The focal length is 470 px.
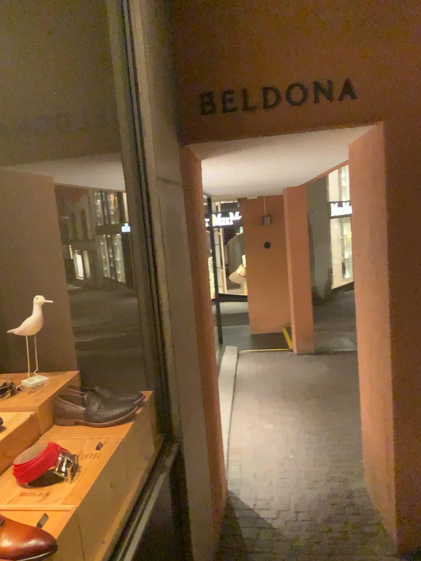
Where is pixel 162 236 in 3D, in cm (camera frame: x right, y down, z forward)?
(-18, -14, 178)

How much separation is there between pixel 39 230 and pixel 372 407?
189 cm

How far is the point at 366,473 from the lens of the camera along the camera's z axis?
8.76 feet

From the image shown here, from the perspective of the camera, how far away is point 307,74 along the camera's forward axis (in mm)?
2100

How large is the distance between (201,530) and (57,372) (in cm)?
108

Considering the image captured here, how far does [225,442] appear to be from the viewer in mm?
3811

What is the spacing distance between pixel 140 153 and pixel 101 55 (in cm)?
37

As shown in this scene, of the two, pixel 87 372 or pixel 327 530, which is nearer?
pixel 87 372

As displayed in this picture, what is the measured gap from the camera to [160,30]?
1.92 meters

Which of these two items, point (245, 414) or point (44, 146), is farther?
point (245, 414)

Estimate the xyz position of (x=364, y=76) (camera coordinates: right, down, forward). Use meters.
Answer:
(0.69, -0.88, 2.08)

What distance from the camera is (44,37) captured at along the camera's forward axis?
65.5 inches

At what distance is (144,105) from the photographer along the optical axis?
1.66m

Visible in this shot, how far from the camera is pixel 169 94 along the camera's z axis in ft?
6.86

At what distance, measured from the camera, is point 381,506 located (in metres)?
2.43

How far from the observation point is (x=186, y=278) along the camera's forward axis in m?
2.10

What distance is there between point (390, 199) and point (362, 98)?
1.55ft

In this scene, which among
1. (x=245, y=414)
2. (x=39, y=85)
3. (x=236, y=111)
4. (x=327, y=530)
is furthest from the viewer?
(x=245, y=414)

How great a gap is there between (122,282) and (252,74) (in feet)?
3.70

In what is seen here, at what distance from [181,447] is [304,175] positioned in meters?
3.30

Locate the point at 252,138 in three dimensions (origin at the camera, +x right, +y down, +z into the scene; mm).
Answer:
(201, -644, 2205)

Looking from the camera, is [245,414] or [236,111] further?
[245,414]

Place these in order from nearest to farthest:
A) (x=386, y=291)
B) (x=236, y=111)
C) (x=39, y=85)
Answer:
(x=39, y=85) → (x=236, y=111) → (x=386, y=291)
